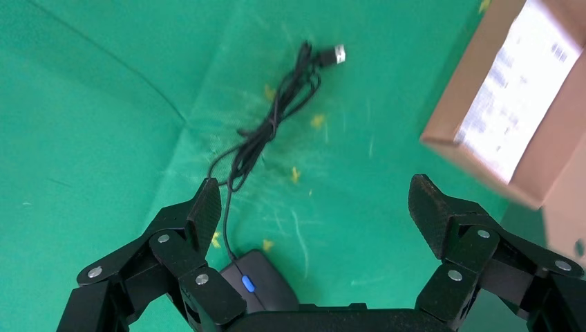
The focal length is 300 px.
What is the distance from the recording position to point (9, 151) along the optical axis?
22.2 cm

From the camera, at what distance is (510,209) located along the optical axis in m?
0.433

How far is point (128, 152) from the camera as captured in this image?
0.249 m

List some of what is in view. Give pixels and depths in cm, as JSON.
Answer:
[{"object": "mouse", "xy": [259, 280], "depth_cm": 30.6}, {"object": "USB plug", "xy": [336, 52], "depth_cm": 27.4}]

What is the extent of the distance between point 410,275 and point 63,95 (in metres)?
0.422

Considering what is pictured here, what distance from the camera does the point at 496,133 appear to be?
39.2 centimetres

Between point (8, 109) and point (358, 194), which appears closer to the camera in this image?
point (8, 109)

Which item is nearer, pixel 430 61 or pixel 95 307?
pixel 95 307

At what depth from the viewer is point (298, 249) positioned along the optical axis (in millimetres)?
329

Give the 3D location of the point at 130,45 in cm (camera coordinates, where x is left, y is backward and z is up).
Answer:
(12.8, -23.3, 9.7)

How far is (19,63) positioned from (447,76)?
0.398 meters

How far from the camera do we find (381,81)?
0.318 m

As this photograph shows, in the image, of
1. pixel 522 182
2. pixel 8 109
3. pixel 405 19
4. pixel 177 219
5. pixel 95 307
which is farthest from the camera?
pixel 522 182

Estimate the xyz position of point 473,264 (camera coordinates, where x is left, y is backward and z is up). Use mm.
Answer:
(-50, -85, -27)

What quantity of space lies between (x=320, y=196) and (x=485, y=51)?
0.236 metres

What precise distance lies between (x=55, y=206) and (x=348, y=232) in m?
0.279

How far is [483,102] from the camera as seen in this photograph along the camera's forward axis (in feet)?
1.222

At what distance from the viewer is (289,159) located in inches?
11.85
